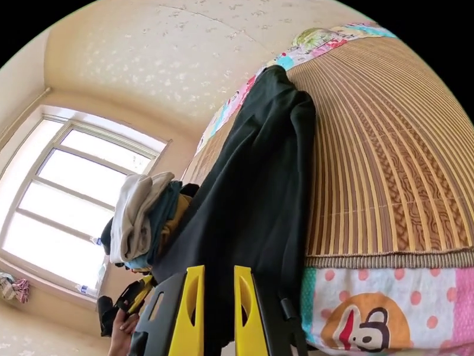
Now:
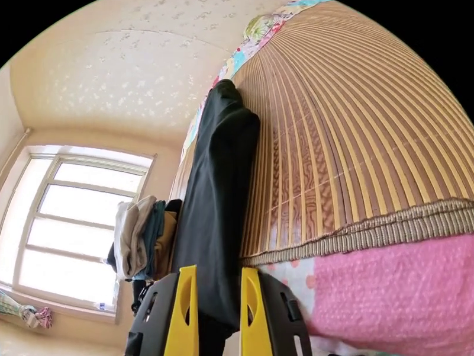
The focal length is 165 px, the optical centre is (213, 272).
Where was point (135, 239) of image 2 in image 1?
[141, 216]
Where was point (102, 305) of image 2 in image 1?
[83, 288]
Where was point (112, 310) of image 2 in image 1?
[94, 295]
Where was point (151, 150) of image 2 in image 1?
[166, 134]
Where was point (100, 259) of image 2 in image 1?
[90, 237]
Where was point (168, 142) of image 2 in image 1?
[185, 130]
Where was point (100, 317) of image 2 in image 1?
[80, 300]
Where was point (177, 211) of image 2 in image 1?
[192, 197]
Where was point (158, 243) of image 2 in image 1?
[167, 227]
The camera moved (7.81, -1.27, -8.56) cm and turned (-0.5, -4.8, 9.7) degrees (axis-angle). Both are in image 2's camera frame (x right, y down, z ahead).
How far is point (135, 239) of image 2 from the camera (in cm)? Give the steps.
Match in image 1: (141, 216)
Lens distortion: too large to triangulate
Depth ≈ 51.2 cm
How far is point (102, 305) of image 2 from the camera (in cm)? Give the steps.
Match in image 1: (83, 288)
Lens distortion: too large to triangulate
Depth ≈ 144.9 cm
